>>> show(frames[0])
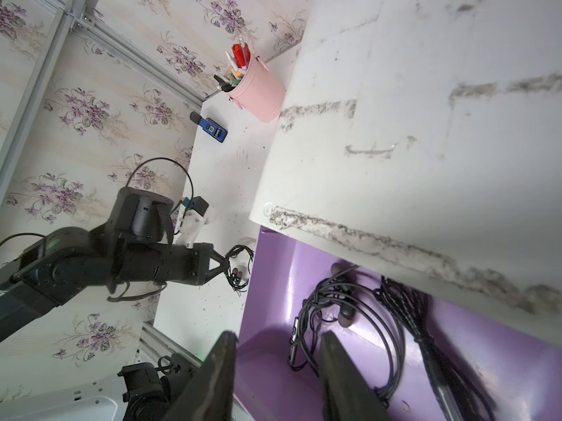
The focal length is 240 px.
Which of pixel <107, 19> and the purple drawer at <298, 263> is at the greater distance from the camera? Pixel <107, 19> is farther.
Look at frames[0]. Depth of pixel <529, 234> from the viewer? Around 8.5 centimetres.
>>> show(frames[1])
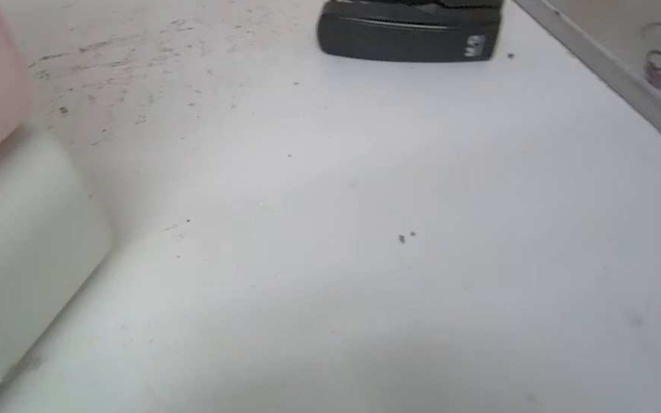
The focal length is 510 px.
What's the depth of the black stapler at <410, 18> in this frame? It's about 29.3 centimetres away.
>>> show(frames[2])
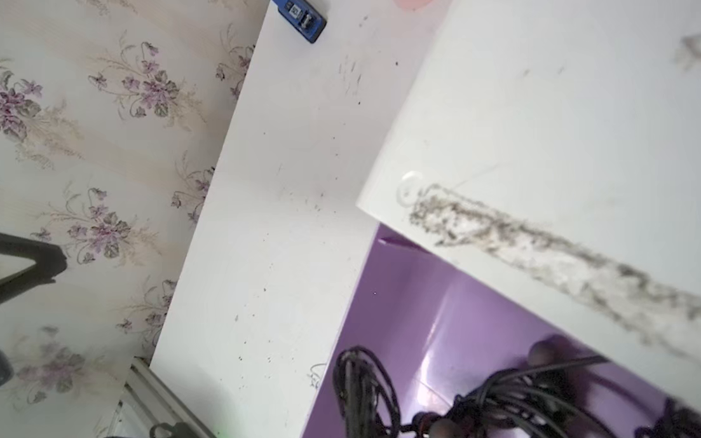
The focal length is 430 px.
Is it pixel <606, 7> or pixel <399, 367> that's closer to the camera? It's pixel <606, 7>.
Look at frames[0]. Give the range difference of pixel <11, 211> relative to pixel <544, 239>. 42.8 centimetres.
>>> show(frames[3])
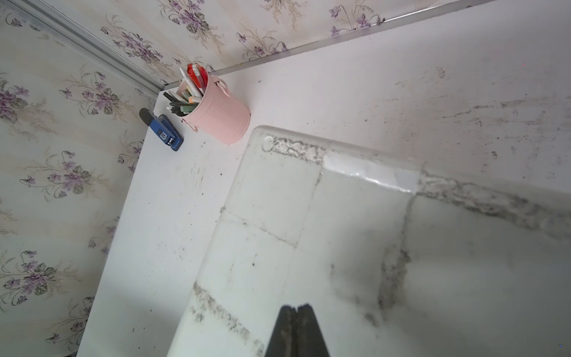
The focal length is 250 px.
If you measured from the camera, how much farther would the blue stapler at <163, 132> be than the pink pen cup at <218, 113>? It's 15.3 centimetres deeper.
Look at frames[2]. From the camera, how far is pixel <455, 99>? 12.2 centimetres or so.
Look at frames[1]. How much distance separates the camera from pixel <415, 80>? Somewhere near 30.0 centimetres.
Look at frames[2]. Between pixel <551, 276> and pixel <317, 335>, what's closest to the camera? Closer: pixel <551, 276>
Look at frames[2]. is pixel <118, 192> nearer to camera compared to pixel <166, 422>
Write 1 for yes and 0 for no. 0
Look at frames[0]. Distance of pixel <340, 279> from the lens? I'd say 18.8 centimetres.
